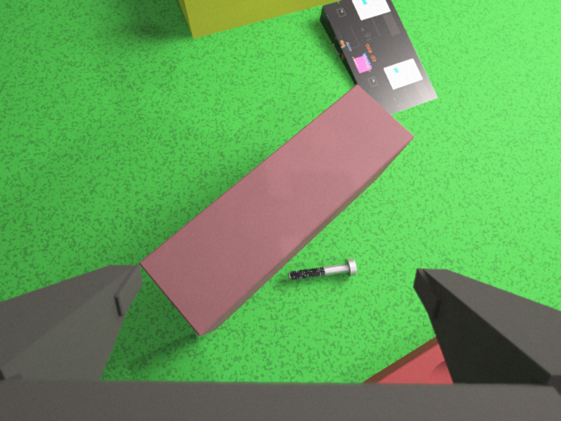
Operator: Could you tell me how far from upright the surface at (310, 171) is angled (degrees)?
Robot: 90°
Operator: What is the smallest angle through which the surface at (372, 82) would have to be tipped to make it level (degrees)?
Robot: 8°
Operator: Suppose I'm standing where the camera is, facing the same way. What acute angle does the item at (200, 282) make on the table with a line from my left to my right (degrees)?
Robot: 43°
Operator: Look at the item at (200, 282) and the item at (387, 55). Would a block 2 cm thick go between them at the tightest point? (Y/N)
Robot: Y
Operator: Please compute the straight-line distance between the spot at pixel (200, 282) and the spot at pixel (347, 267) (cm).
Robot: 10 cm
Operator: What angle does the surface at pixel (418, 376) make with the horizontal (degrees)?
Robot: 0°
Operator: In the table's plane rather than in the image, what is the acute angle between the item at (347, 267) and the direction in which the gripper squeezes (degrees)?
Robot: 9°
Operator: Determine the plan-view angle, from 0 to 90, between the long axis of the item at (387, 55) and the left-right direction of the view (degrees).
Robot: 67°
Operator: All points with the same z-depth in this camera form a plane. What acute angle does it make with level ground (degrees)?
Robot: 17°
